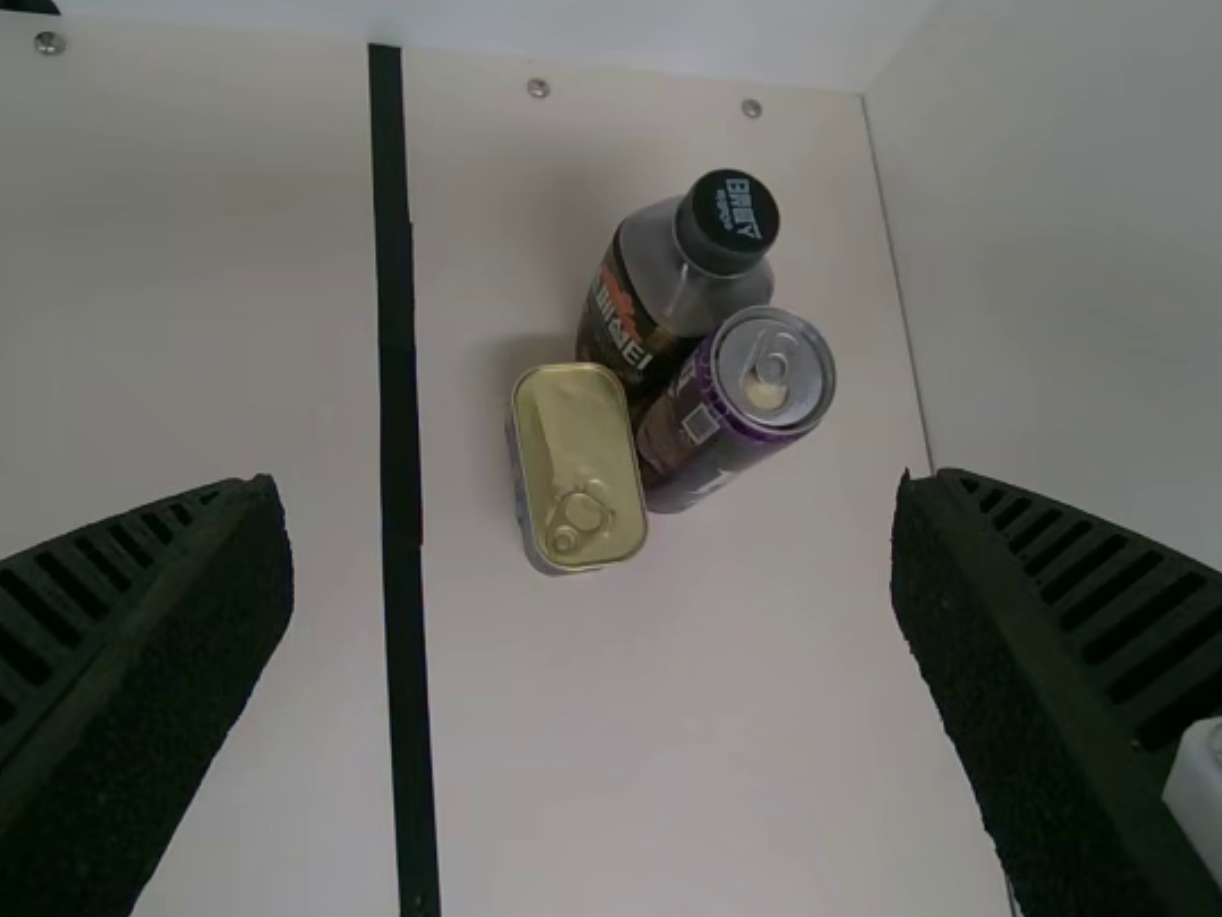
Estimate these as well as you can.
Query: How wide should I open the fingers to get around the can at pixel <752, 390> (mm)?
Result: 51 mm.
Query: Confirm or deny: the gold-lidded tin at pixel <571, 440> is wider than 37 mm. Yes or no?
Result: Yes.
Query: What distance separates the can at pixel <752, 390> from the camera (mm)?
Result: 352 mm.
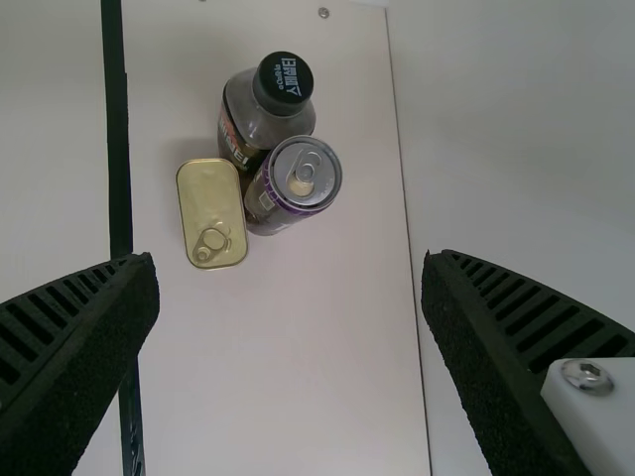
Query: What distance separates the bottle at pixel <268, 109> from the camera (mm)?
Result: 271 mm.
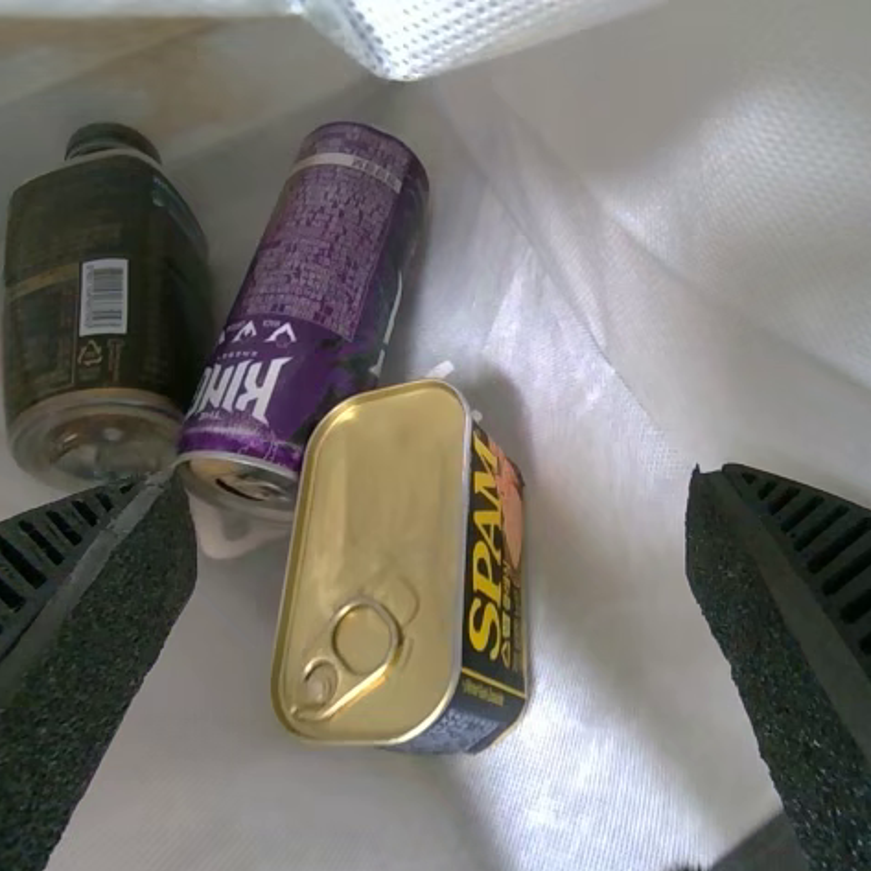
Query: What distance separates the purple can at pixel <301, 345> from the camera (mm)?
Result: 236 mm.
